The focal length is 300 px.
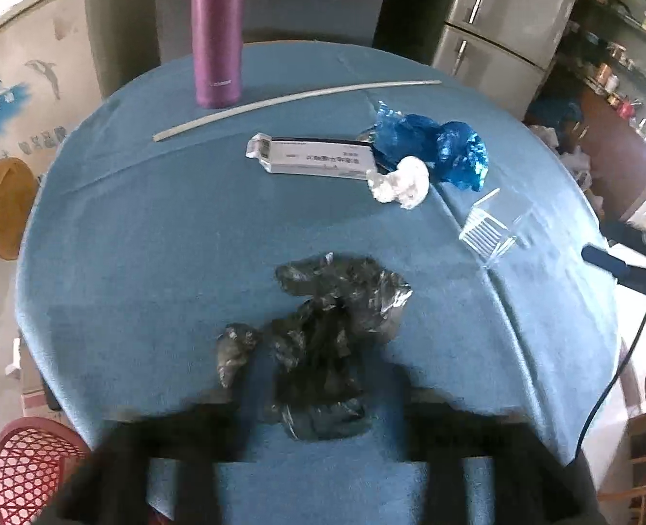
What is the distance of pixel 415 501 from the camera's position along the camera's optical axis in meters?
0.13

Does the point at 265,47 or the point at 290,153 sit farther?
the point at 265,47

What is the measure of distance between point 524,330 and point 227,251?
256 millimetres

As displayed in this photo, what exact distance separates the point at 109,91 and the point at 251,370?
98.5 centimetres

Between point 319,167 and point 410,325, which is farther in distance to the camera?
point 319,167

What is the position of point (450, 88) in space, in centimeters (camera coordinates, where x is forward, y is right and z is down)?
(51.2, 27.3, -37.0)

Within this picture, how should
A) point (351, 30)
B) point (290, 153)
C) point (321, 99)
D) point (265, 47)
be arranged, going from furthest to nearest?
point (351, 30), point (265, 47), point (321, 99), point (290, 153)

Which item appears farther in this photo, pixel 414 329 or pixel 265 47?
pixel 265 47

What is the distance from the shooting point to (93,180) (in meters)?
0.23

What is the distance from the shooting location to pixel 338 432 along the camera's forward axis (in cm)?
14.2

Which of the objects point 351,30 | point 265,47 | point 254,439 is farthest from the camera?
point 351,30

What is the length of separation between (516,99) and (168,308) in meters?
1.27

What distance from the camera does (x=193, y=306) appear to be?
182 millimetres

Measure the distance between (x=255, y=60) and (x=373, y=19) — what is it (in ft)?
1.29

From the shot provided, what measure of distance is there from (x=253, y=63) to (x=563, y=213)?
562 mm

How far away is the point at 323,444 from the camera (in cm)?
14.8

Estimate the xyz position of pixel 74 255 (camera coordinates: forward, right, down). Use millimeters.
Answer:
(182, -205, -7)

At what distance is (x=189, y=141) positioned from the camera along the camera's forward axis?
0.28 m

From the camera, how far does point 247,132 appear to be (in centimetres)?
29.5

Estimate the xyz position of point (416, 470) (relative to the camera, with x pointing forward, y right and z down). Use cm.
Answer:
(14.4, 5.8, 12.8)

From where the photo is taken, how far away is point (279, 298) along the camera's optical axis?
0.643 ft

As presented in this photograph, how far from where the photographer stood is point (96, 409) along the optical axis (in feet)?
0.42

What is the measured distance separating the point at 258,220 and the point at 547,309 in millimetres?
283
